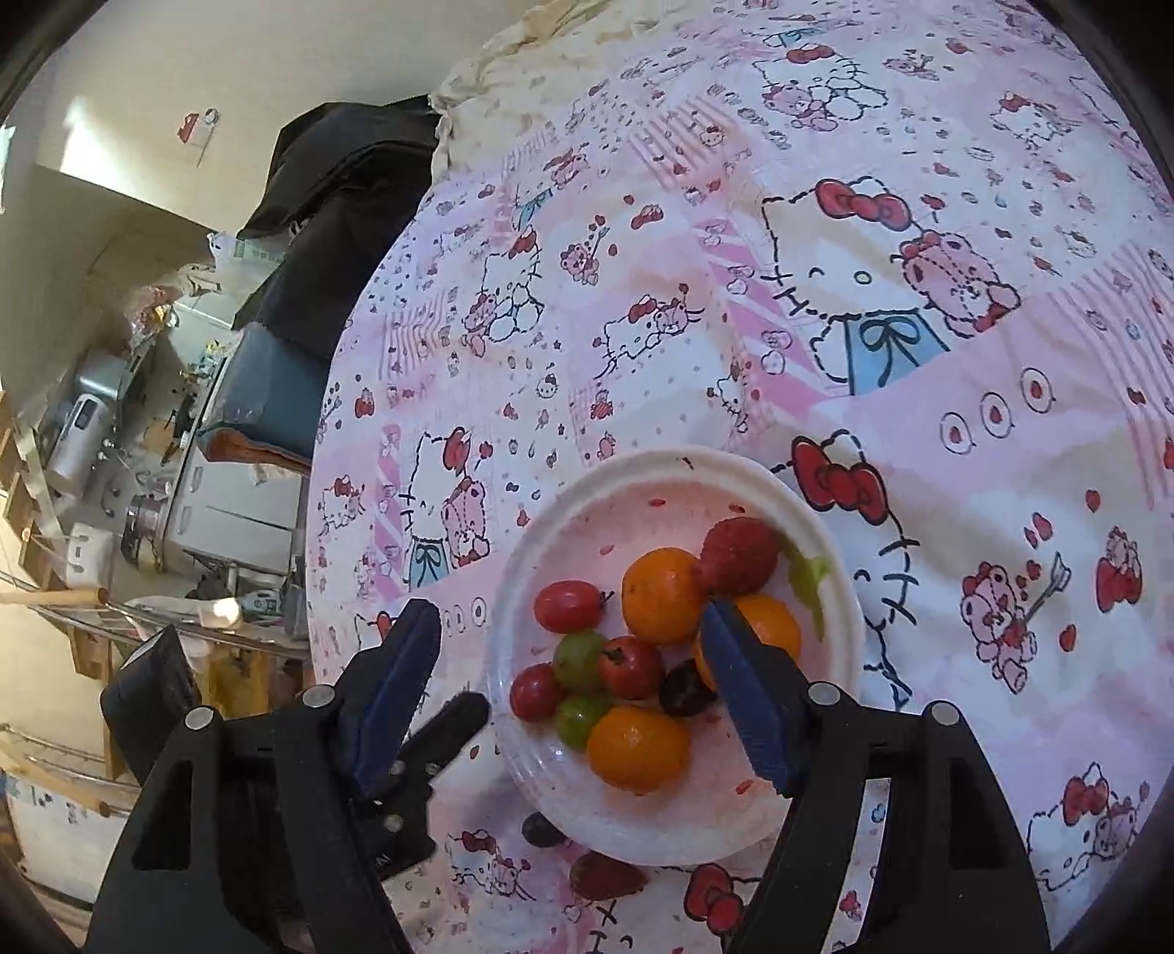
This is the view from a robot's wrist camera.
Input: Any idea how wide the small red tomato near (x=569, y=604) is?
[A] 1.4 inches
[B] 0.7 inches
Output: A
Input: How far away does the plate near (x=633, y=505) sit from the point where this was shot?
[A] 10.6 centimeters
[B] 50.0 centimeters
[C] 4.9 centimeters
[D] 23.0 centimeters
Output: D
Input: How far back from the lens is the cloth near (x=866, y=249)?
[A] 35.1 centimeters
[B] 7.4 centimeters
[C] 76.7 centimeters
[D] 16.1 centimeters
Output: D
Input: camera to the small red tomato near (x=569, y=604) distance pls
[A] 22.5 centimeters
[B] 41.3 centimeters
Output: A
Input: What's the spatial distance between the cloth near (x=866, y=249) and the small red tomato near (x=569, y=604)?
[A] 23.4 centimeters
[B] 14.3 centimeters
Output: A
